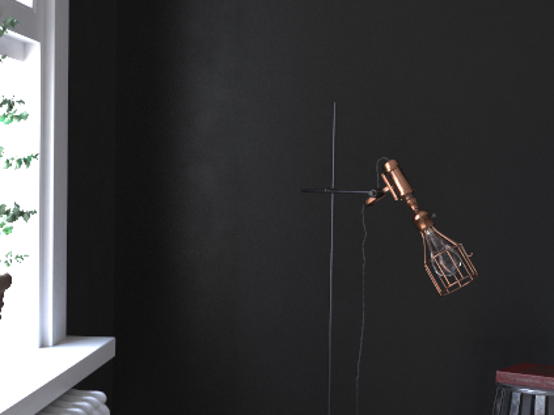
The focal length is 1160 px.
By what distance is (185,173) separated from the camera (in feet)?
17.5

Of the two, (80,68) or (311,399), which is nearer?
(80,68)

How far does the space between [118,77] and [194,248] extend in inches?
33.8

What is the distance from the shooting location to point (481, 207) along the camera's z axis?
5.24 m

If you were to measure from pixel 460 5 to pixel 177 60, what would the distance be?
4.27 feet

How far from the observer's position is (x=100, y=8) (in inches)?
197

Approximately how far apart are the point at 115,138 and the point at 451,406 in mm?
1967

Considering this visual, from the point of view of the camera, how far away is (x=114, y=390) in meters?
5.40

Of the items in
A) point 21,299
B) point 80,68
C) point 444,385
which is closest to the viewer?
point 21,299

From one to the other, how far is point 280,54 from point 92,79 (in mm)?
904

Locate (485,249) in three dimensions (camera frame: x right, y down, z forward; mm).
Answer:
(937, 189, 5250)

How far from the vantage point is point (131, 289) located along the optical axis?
538 centimetres

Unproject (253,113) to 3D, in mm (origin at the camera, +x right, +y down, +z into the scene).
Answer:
(-108, -430, 5309)

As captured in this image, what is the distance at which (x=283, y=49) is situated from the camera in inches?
208

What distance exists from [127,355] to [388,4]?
2004 millimetres

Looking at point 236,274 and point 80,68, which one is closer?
point 80,68

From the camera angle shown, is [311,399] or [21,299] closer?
[21,299]

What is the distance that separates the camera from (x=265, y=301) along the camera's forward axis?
5330mm

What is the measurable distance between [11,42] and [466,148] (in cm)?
237

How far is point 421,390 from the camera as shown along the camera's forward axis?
5.29 m

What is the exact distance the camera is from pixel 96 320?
504 centimetres

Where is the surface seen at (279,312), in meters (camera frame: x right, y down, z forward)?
(0.01, 0.48, 5.33)

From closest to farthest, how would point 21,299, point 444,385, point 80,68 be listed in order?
point 21,299, point 80,68, point 444,385
